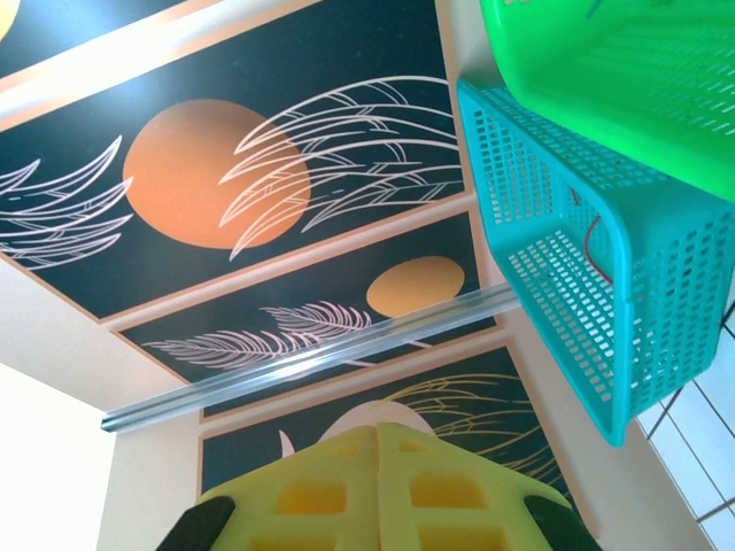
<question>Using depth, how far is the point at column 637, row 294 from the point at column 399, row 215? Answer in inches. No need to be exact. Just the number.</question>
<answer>17</answer>
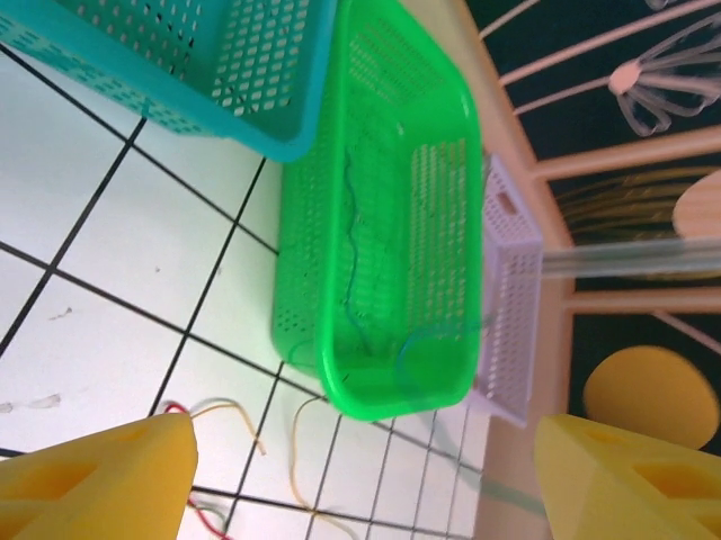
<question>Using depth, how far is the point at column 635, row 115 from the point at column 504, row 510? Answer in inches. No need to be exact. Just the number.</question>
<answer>25</answer>
